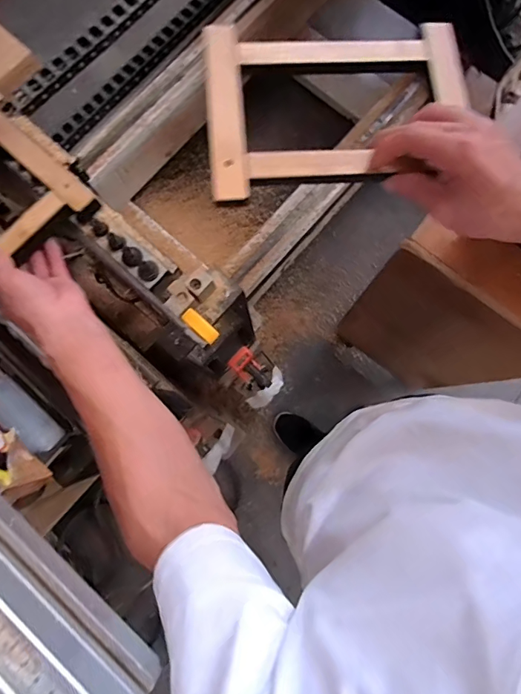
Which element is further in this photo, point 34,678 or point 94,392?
point 94,392

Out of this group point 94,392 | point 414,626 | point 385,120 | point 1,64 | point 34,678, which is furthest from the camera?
point 385,120

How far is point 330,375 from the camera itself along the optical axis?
1517 mm

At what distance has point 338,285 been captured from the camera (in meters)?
1.592

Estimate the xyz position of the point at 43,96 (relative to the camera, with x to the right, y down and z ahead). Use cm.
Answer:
(-67.2, -77.7, 134.0)

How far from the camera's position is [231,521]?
15.58 inches

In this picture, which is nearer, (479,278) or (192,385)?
(479,278)

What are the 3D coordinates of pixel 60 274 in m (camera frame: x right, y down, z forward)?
(-0.240, -0.087, 0.530)

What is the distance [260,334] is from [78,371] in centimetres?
112.6

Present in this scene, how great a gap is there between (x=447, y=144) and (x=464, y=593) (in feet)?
0.947

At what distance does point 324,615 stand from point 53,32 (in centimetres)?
229.3

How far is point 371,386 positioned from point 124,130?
1161mm

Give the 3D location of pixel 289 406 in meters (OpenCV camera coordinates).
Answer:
(0.101, 0.207, 1.534)

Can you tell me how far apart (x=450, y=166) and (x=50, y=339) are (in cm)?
38.9

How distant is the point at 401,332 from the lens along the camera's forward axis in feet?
3.403

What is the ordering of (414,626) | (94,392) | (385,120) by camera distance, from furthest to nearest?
(385,120)
(94,392)
(414,626)

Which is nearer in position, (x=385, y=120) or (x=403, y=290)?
(x=403, y=290)

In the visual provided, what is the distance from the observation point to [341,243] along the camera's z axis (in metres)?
1.614

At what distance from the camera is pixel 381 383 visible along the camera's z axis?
1538mm

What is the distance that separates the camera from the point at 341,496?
41.3 cm

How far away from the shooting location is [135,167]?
148.4cm

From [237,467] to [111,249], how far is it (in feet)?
3.355

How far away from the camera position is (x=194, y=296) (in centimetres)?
56.2
